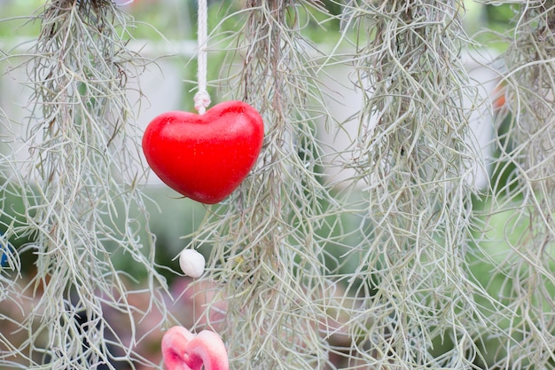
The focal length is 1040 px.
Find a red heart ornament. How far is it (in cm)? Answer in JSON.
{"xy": [205, 149], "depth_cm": 59.2}
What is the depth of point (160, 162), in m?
0.595
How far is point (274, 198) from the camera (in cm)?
63.2
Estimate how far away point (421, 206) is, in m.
0.661
